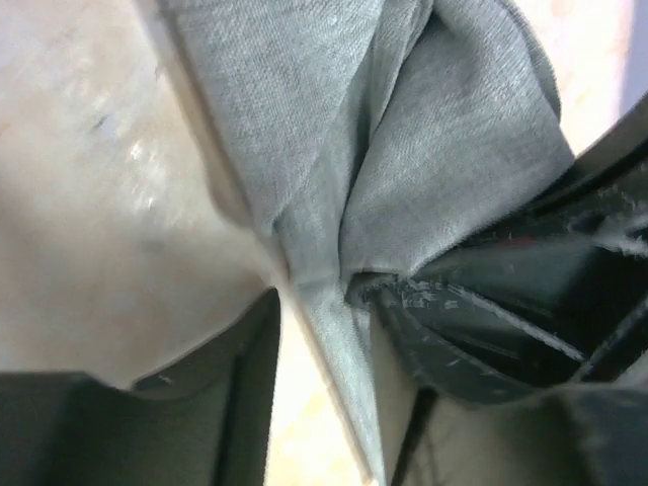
- Is the distance from the camera to the surface at <457, 174> smaller than the distance from the camera to the surface at <181, 25>? Reply YES or NO.
- NO.
- Please report the distance between the lens and the surface at <354, 193>. Give it in centimetres.
- 15.0 centimetres.
- What's the camera depth reading for the surface at <176, 68>, in centimetres?
- 11.0 centimetres.
- Of the surface at <25, 389> and the surface at <48, 314>, which sits deeper in the scene?
- The surface at <48, 314>.
